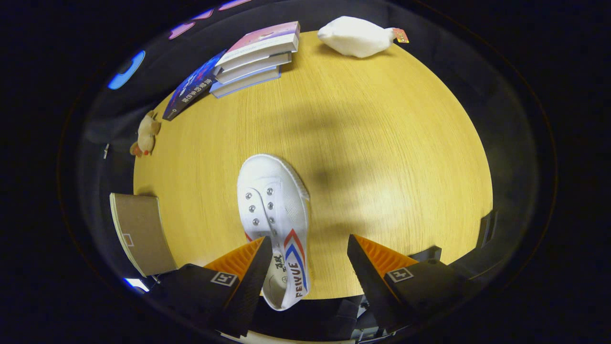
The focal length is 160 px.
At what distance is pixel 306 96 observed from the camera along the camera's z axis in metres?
0.232

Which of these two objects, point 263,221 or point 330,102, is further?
point 330,102

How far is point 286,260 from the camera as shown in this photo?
15.5 cm

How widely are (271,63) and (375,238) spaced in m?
0.384

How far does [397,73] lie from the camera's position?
20.3cm

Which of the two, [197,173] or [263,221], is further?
[197,173]

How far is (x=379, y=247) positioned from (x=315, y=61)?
0.383 meters

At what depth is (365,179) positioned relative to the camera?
19.5 cm

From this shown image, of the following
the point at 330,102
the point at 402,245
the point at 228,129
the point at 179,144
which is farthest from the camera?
the point at 179,144

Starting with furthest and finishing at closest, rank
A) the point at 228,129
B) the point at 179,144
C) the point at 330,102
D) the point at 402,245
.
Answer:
the point at 179,144 > the point at 228,129 > the point at 330,102 > the point at 402,245

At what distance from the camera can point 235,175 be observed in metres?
0.239

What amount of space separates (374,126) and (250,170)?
0.185 metres

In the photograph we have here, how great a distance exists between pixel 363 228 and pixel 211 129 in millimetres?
350

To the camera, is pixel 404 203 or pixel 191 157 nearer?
pixel 404 203

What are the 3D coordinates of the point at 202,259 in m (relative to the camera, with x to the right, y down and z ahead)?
(-0.238, 0.208, 0.241)

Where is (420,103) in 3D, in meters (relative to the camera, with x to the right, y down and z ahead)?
(0.190, -0.147, 0.188)

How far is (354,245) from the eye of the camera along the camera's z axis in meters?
0.124

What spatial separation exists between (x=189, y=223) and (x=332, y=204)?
30.9 cm

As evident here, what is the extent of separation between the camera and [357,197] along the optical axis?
195 mm

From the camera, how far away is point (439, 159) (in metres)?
0.172

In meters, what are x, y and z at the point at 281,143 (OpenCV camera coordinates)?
(-0.042, -0.061, 0.228)

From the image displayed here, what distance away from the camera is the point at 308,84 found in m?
0.236

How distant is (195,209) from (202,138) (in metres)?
0.175
